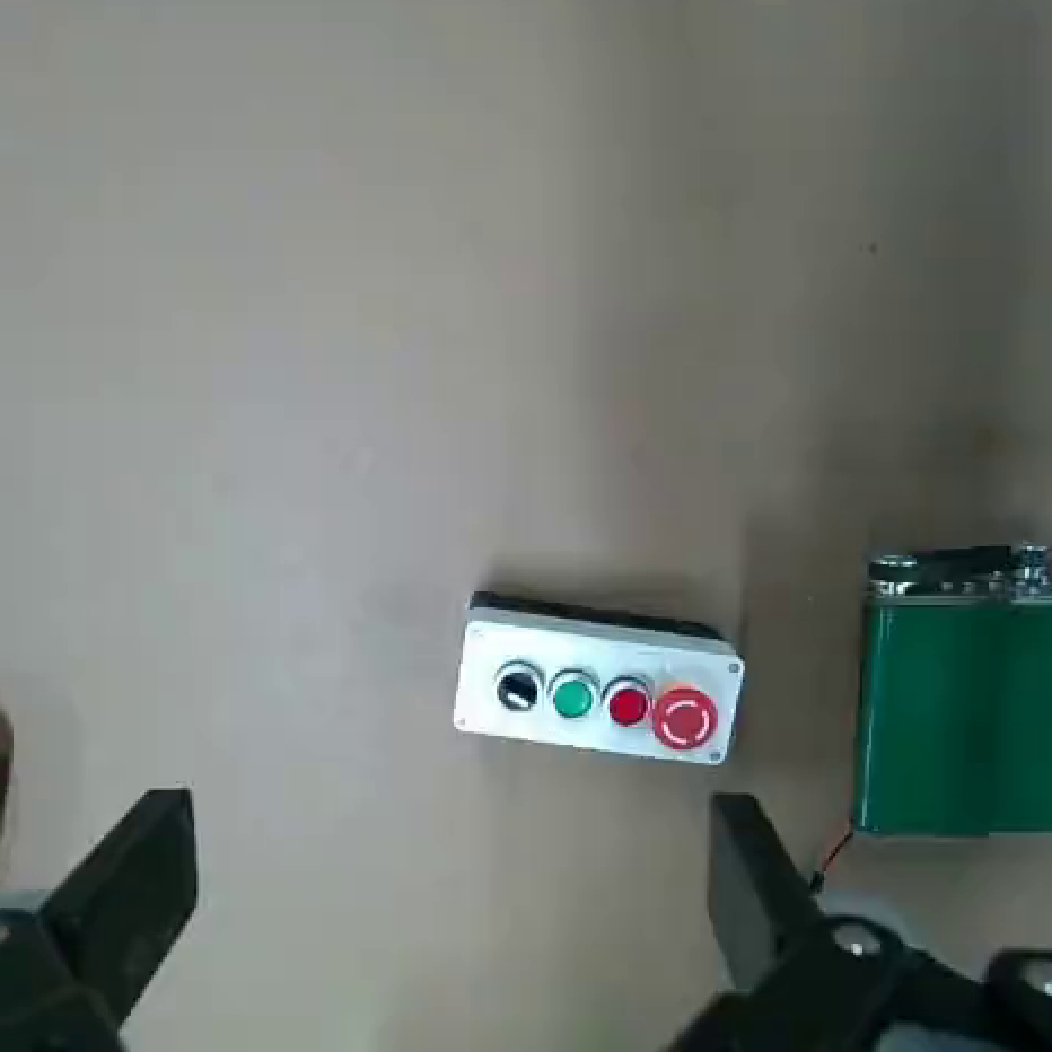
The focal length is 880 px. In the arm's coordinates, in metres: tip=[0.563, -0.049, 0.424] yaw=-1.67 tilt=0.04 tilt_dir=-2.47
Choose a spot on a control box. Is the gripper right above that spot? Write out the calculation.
Control box: pixel (597, 687)
Where the gripper would land: (485, 499)
Error right in the image ≈ 0.067 m
Error up in the image ≈ -0.106 m
Image right, in the arm's axes = (cos(yaw), sin(yaw)) = (cos(-1.67), sin(-1.67)) = (-0.099, -0.995)
Image up, in the arm's axes = (-sin(yaw), cos(yaw)) = (0.995, -0.099)
Move = error right × image right + error up × image up = 0.067 × (-0.099, -0.995) + (-0.106) × (0.995, -0.099) = (-0.112, -0.056) m
Target = tip + move = (0.563, -0.049) + (-0.112, -0.056) = (0.451, -0.105) m
Distance to move = √((-0.112)² + (-0.056)²) = 0.125 m
Lined up (within 0.02 m)? 0.125 ≥ 0.02, so no
